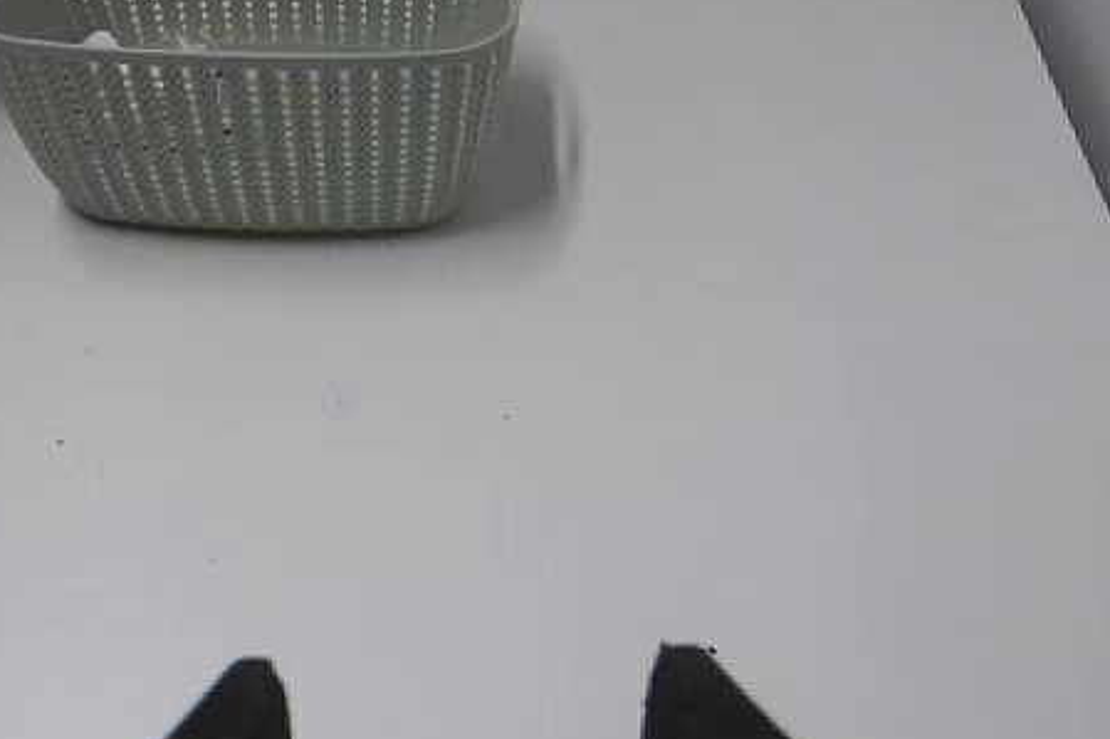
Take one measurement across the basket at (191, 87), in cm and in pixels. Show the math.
True span ≈ 18.2 cm
Opposite edges: (1, 88), (500, 88)
Apparent span = 500 - 1 = 499 px
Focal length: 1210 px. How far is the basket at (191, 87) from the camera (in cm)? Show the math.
Depth = focal length × true span / apparent span = 1210 × 18.2 / 499 = 44.1 cm
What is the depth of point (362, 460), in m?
0.427
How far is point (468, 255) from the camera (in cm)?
49.6
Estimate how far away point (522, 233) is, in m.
0.506
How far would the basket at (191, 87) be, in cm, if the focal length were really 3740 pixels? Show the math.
Depth = focal length × true span / apparent span = 3740 × 18.2 / 499 = 136.4 cm
